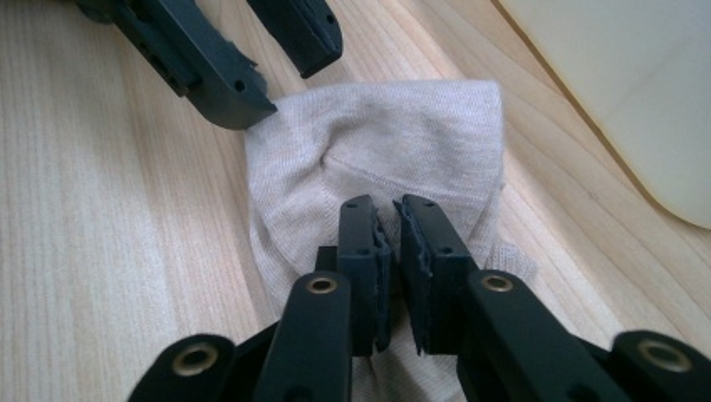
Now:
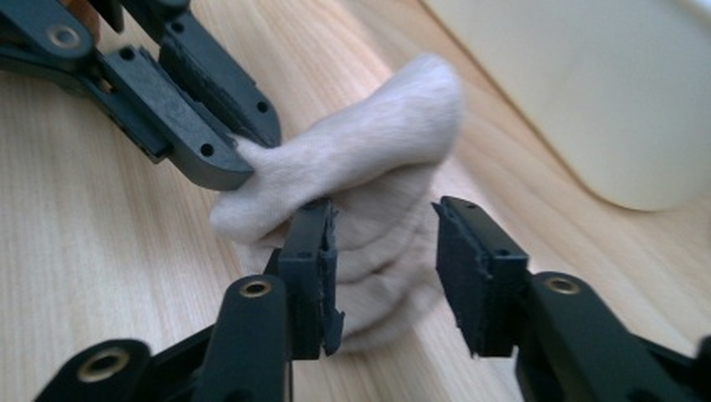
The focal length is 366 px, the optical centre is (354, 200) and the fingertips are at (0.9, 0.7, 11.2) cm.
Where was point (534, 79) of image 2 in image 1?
[608, 74]
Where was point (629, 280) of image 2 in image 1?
[697, 306]
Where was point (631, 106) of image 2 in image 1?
out of view
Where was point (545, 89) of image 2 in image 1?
[622, 86]
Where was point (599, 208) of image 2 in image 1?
[666, 223]
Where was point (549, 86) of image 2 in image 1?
[627, 82]
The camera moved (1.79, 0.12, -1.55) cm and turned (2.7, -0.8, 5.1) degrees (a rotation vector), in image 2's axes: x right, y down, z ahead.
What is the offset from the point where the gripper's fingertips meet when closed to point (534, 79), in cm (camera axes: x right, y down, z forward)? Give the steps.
Same point in image 1: (608, 74)
Lens distortion: small
Corrected for the turn = (608, 74) rotated by (-2.7, 0.8, -5.1) degrees = (600, 70)
Disparity in x = 600 − 534 = 66 px
Pixels from centre = 600 − 354 = 246 px
Depth = (focal length × move right − pixels from centre × move ahead) / disparity = (366 × 1.79 − 246 × (-1.55)) / 66 = (655.14 − (-381.3)) / 66 = 1036.44 / 66 = 15.7 cm
Right of the camera = (x − centre x) × depth / focal length = (534 − 354) × 15.7 / 366 = 7.7 cm
Down from the camera = (y − centre y) × depth / focal length = (79 − 200) × 15.7 / 366 = -5.2 cm
From the fingertips = (right, down, depth) − fingertips = (7.7, -5.2, 15.7) − (0.9, 0.7, 11.2) = (6.8, -5.9, 4.5) cm
Would the fingertips close on that exact spot? no
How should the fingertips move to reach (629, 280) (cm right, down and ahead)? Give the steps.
Same point in image 1: (697, 306)
Lens distortion: small
Corrected for the turn = (697, 306) rotated by (-2.7, 0.8, -5.1) degrees = (720, 294)
Disparity in x = 720 − 629 = 91 px
Pixels from centre = 720 − 354 = 366 px
Depth = (focal length × move right − pixels from centre × move ahead) / disparity = (366 × 1.79 − 366 × (-1.55)) / 91 = (655.14 − (-567.3)) / 91 = 1222.44 / 91 = 13.4 cm
Right of the camera = (x − centre x) × depth / focal length = (629 − 354) × 13.4 / 366 = 10.1 cm
Down from the camera = (y − centre y) × depth / focal length = (280 − 200) × 13.4 / 366 = 2.9 cm
From the fingertips = (right, down, depth) − fingertips = (10.1, 2.9, 13.4) − (0.9, 0.7, 11.2) = (9.2, 2.2, 2.2) cm
Would the fingertips close on that exact spot? no
